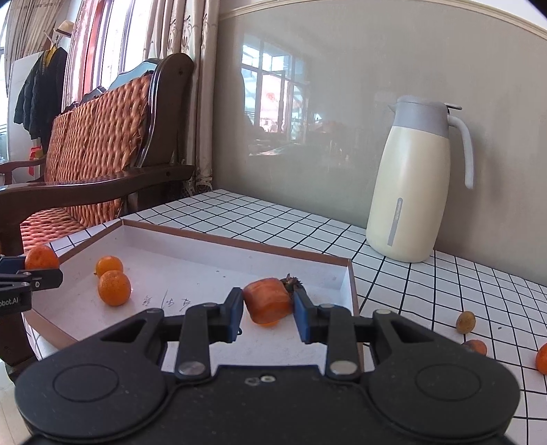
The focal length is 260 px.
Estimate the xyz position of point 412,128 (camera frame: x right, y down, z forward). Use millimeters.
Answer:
(221, -151, 351)

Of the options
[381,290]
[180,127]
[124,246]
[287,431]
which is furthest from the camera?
[180,127]

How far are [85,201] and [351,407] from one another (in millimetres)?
595

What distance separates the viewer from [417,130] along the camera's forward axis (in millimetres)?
345

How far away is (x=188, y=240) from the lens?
339mm

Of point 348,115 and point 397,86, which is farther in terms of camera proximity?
point 348,115

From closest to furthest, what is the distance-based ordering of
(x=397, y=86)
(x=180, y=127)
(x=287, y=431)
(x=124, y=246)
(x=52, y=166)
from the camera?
1. (x=287, y=431)
2. (x=124, y=246)
3. (x=397, y=86)
4. (x=180, y=127)
5. (x=52, y=166)

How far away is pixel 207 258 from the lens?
34.0 cm

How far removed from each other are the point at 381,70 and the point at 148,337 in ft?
1.98

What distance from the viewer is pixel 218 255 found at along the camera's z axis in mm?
335

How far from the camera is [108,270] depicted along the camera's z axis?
0.27m

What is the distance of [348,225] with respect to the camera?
54.6cm

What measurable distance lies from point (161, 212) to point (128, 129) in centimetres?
33.1

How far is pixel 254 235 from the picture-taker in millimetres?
460

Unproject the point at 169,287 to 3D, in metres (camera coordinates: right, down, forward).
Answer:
(-0.127, 0.078, 0.291)

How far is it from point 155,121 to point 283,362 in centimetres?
66.2

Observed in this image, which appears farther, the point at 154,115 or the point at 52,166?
the point at 52,166

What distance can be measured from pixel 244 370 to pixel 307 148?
1.965ft

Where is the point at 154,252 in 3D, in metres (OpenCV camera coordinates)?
(-0.179, 0.044, 0.357)

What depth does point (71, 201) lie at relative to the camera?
42.1 cm

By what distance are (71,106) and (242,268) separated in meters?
1.77

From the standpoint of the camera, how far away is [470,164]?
317 millimetres

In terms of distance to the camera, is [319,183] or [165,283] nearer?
[165,283]
